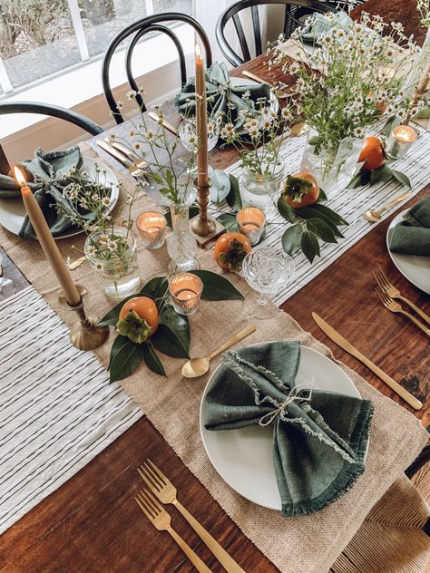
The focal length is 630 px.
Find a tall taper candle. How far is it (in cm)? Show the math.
Position in the image: (201, 120)
Endpoints: (196, 43), (203, 185)
Apparent span = sqrt((203 - 196)^2 + (185 - 43)^2) = 142 px
Actual span: about 22.3 cm
Depth = focal length * actual span / apparent span = 630 * 22.3 / 142 = 98.9 cm
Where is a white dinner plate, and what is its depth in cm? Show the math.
Position in the image: (256, 441)
Endpoints: (225, 480), (332, 361)
Apparent span = sqrt((332 - 225)^2 + (480 - 361)^2) = 160 px
Actual span: about 23.6 cm
Depth = focal length * actual span / apparent span = 630 * 23.6 / 160 = 92.9 cm
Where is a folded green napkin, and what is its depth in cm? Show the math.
Position in the image: (296, 424)
Endpoints: (225, 354), (350, 486)
Apparent span = sqrt((350 - 225)^2 + (486 - 354)^2) = 182 px
Actual span: about 26.7 cm
Depth = focal length * actual span / apparent span = 630 * 26.7 / 182 = 92.4 cm
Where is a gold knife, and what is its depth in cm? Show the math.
Position in the image: (366, 362)
Endpoints: (312, 315), (421, 407)
Apparent span = sqrt((421 - 312)^2 + (407 - 315)^2) = 143 px
Actual span: about 23.8 cm
Depth = focal length * actual span / apparent span = 630 * 23.8 / 143 = 104.9 cm
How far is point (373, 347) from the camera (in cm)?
107.2
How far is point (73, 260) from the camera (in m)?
1.176
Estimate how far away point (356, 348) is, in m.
1.070
